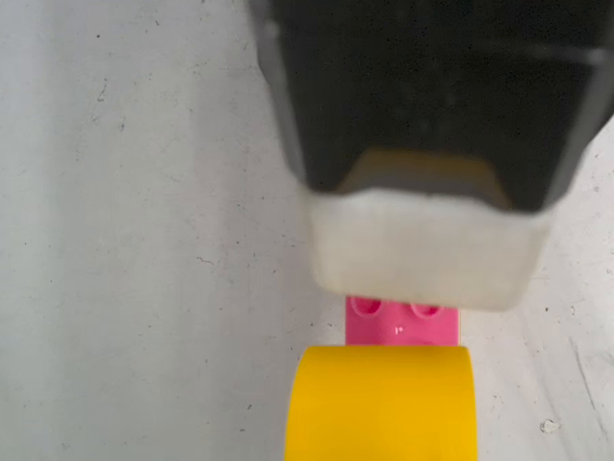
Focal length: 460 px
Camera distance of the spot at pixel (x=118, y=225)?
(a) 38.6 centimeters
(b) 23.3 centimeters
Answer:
(b) 23.3 centimeters
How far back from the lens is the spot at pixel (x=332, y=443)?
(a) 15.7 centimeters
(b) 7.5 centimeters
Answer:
(b) 7.5 centimeters
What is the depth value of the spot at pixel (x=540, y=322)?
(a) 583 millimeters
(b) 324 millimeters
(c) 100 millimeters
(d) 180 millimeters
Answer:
(d) 180 millimeters
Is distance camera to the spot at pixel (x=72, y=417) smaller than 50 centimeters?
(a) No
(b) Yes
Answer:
(b) Yes
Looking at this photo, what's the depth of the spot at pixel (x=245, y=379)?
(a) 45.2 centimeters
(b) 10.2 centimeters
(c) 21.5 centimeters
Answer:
(c) 21.5 centimeters
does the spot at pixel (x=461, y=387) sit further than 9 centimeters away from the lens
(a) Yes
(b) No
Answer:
(b) No
